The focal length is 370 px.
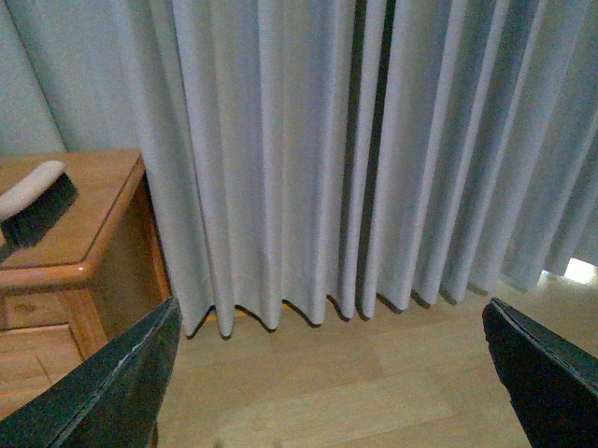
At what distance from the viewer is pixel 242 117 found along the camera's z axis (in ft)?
2.502

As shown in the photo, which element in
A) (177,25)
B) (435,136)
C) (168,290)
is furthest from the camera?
(168,290)

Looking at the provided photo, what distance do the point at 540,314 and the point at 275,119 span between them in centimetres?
94.5

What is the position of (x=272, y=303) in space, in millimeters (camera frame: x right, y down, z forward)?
(-69, 197, 969)

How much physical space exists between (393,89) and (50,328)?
0.697 m

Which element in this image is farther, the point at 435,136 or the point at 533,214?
the point at 533,214

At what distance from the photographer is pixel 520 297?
3.683 feet

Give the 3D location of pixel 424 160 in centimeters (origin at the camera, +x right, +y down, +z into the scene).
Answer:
(27.1, -14.8, 80.2)

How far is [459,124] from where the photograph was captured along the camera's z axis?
80.1 cm

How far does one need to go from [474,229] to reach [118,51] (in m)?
0.879

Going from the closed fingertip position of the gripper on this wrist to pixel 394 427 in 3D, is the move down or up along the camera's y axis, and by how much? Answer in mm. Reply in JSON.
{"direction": "down", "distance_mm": 402}

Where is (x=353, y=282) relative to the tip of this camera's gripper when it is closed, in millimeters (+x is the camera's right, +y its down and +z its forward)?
(134, 118, 867)

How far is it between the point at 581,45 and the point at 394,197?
503mm

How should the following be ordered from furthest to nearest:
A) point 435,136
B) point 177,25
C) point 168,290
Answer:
point 168,290
point 435,136
point 177,25

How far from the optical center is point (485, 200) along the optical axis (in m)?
0.887

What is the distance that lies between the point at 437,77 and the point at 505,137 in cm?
21.3

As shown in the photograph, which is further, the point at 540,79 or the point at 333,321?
the point at 333,321

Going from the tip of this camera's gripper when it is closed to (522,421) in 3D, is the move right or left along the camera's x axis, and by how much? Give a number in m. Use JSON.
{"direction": "right", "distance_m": 0.044}

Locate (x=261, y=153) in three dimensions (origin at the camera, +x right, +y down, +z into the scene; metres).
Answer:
(-0.078, -0.155, 0.771)

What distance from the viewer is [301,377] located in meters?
0.920

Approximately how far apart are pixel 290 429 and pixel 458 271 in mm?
604

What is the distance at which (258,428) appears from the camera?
796 mm

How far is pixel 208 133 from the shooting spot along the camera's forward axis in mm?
705

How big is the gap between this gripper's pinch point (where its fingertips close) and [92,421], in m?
0.058

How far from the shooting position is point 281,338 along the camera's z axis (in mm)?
1035

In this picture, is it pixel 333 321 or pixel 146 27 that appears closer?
pixel 146 27

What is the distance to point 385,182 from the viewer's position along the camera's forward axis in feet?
2.673
